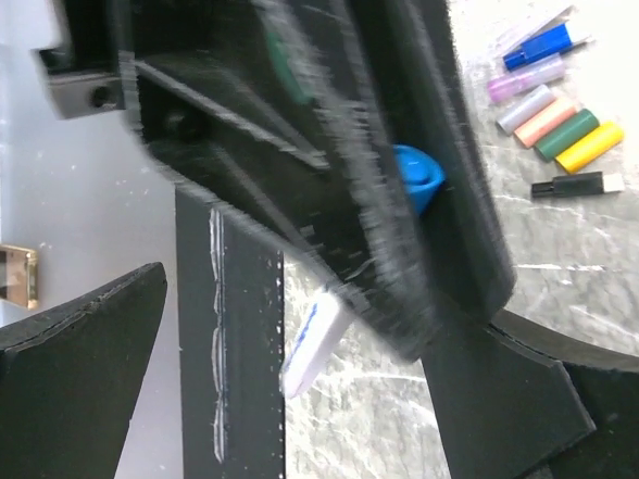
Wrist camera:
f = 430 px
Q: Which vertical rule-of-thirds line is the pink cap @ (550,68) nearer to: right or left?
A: right
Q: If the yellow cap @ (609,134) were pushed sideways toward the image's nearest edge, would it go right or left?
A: right
